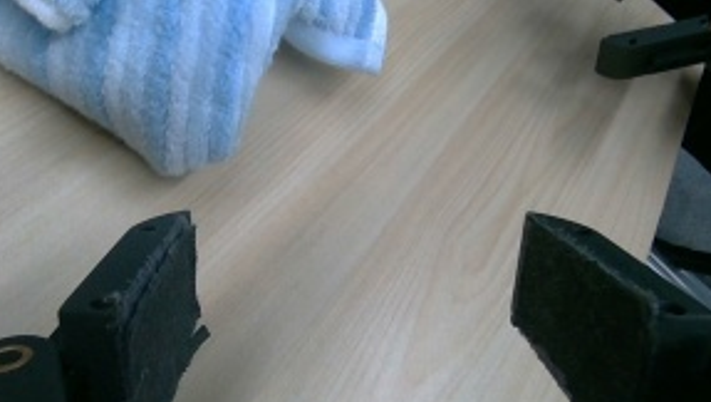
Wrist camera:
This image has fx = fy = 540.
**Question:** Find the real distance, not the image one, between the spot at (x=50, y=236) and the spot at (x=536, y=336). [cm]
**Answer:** 12.4 cm

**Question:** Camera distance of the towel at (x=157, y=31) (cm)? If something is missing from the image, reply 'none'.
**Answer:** 14.0 cm

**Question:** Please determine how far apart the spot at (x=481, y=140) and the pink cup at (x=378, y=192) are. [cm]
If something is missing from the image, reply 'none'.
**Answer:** none

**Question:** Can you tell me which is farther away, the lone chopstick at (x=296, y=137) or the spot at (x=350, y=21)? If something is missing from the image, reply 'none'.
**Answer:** none

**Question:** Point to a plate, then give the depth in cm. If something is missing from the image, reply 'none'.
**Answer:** none

